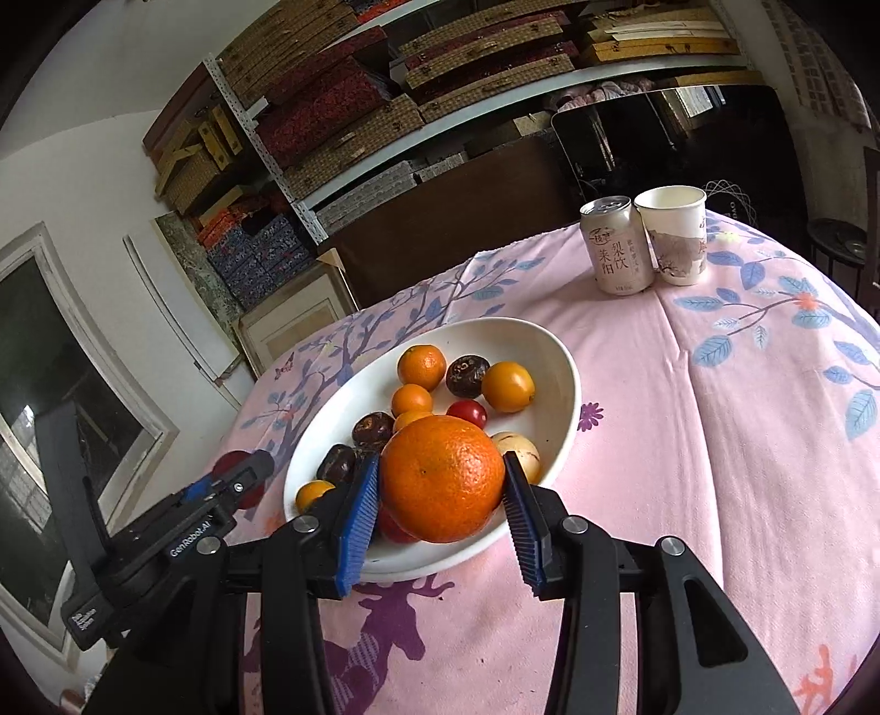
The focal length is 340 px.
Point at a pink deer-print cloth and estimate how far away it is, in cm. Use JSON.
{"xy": [729, 425], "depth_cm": 14.9}
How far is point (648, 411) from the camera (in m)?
0.195
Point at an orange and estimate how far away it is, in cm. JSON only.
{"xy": [441, 467], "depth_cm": 10.0}
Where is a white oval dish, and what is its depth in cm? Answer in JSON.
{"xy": [548, 421], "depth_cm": 22.1}
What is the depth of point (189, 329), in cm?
117.1
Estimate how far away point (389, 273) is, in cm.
116.6
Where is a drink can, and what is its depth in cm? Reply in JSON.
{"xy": [612, 229], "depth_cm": 25.8}
